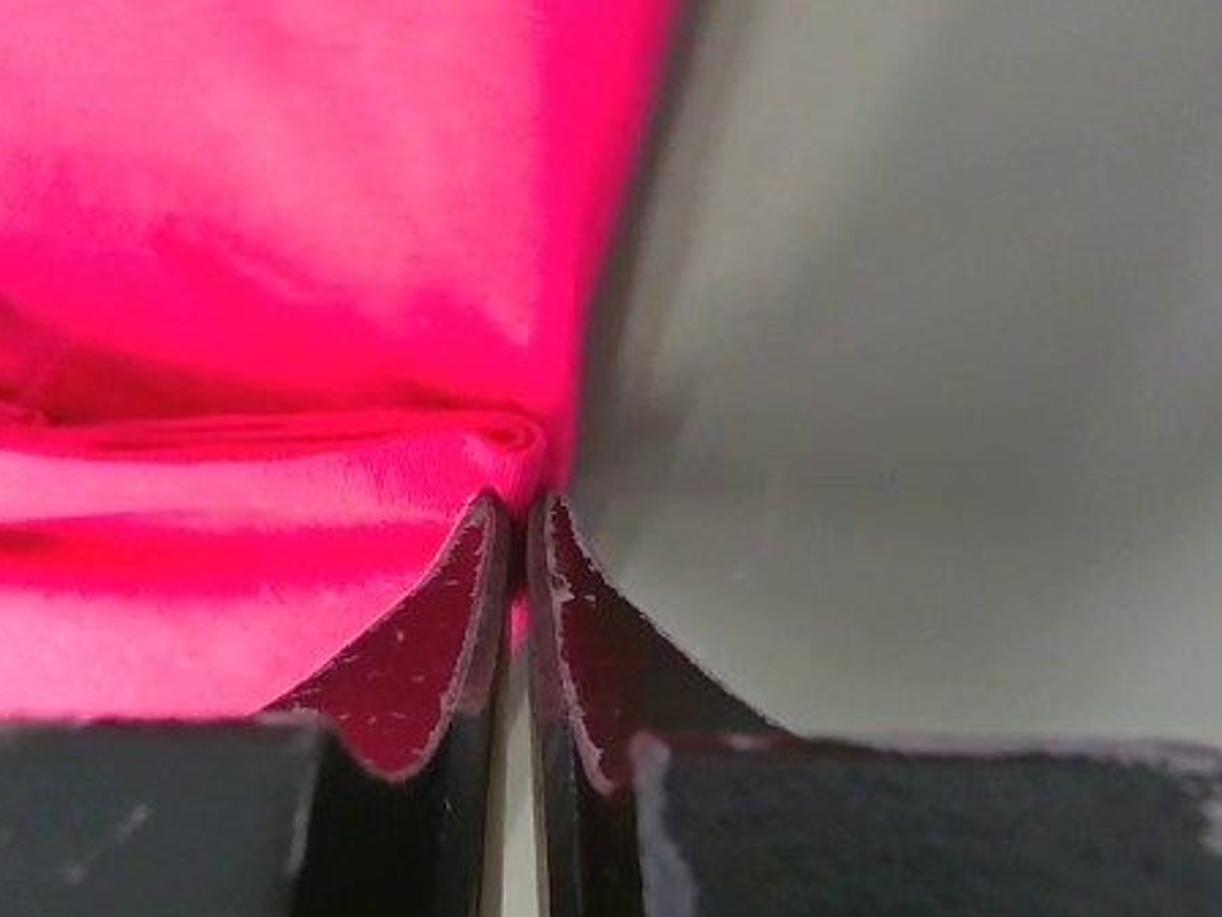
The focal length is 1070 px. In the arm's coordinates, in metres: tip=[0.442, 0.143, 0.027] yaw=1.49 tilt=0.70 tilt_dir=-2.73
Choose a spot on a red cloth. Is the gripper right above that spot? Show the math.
Red cloth: pixel (164, 77)
Spot straight below the gripper: (533, 507)
Gap right in the image: about -0.054 m
Gap up in the image: about 0.059 m
Image right, in the arm's axes = (cos(yaw), sin(yaw)) = (cos(1.49), sin(1.49)) = (0.081, 0.997)
Image up, in the arm's axes = (-sin(yaw), cos(yaw)) = (-0.997, 0.081)
Move = gap right * image right + gap up * image up = -0.054 * (0.081, 0.997) + 0.059 * (-0.997, 0.081) = (-0.063, -0.049) m
Goal = tip + move = (0.442, 0.143) + (-0.063, -0.049) = (0.379, 0.094) m
Distance to move = sqrt((-0.063)^2 + (-0.049)^2) = 0.080 m
Lined up (within 0.02 m)? 0.080 >= 0.02, so no
